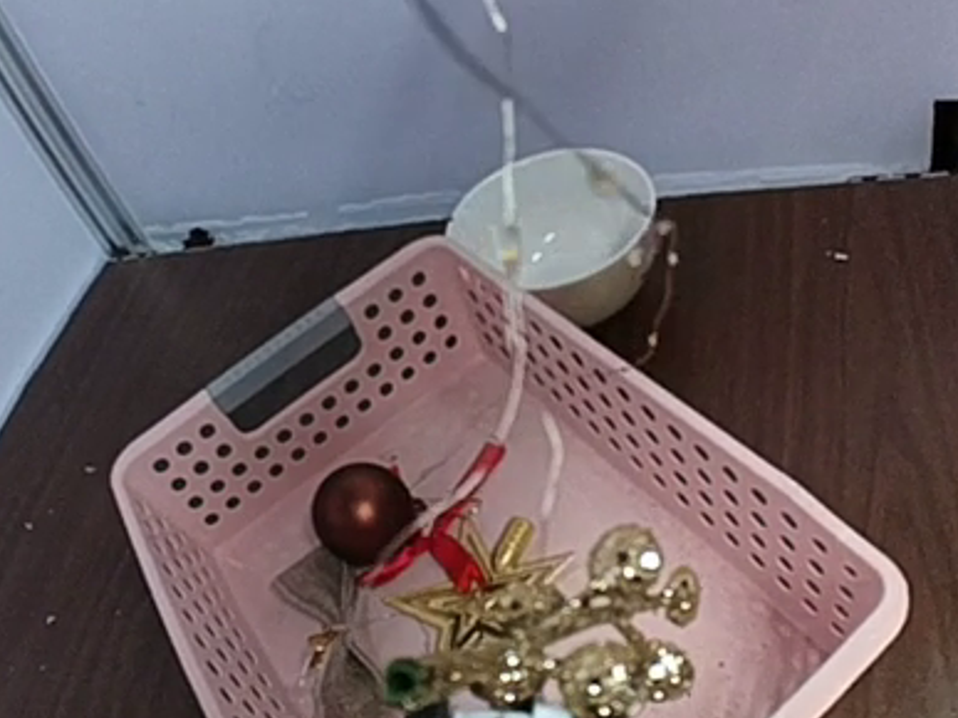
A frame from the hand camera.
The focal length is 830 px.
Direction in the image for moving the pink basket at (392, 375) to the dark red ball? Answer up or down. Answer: Down
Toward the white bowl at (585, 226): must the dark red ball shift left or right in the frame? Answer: Right
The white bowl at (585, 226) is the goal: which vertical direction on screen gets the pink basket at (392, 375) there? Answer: Up
